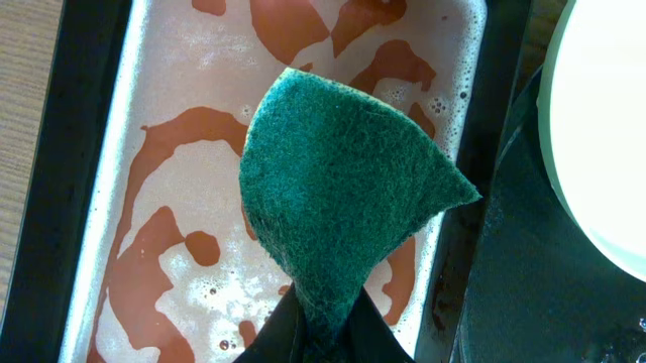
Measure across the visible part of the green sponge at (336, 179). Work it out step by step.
Physical size ≈ 4.8 cm
Edge pixels: (267, 249), (401, 114)
Apparent size = √((401 - 267)² + (249 - 114)²) = 190 px
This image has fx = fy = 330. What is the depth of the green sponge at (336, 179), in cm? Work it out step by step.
Distance from the camera = focal length · physical size / apparent size = 330 · 4.8 / 190 = 8.3 cm
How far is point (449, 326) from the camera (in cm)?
14.0
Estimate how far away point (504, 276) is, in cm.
16.8
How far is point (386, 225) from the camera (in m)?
0.080
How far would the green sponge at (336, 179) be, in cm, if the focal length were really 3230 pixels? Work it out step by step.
Distance from the camera = focal length · physical size / apparent size = 3230 · 4.8 / 190 = 81.6 cm
